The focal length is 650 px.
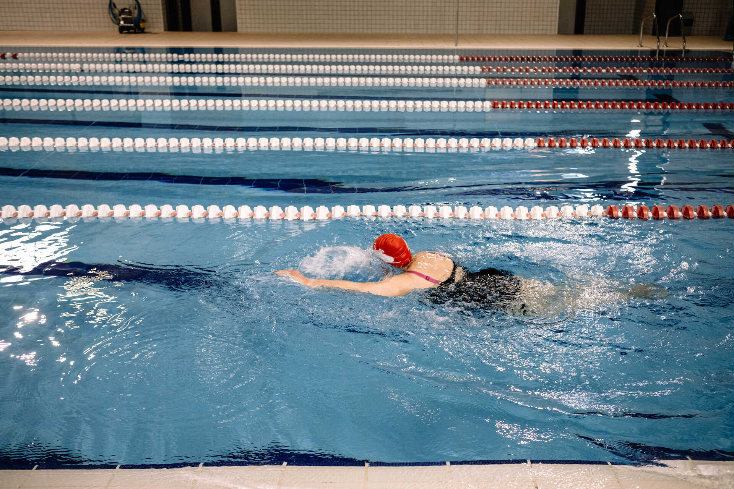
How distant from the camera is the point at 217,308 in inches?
148

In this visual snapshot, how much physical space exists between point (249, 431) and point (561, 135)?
5696 millimetres

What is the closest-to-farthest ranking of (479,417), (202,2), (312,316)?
1. (479,417)
2. (312,316)
3. (202,2)

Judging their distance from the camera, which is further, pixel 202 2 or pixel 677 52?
pixel 202 2

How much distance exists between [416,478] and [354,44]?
1201 centimetres

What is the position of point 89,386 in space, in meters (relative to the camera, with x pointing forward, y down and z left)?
(3.06, 0.67, 1.31)

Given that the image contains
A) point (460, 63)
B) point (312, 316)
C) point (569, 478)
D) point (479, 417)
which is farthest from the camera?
point (460, 63)

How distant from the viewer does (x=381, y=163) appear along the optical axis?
6.45m

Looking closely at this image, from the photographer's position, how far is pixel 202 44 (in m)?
13.2

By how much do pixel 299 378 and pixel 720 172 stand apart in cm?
485

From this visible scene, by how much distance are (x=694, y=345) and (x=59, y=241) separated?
4153mm

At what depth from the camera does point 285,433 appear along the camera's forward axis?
2.76 metres

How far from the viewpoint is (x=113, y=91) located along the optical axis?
9305mm

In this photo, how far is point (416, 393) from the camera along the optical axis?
304 cm

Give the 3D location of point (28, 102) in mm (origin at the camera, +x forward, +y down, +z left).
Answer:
(8609, -1884, 4486)

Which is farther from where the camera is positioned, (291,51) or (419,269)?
(291,51)

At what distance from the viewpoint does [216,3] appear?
51.8ft

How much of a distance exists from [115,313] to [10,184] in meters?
2.82

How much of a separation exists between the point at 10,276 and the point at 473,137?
4866mm

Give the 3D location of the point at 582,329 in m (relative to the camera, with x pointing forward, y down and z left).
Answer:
(3.48, 0.46, -1.16)

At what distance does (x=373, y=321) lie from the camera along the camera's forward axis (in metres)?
3.59

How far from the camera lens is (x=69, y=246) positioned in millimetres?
4590

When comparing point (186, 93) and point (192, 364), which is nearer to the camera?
point (192, 364)
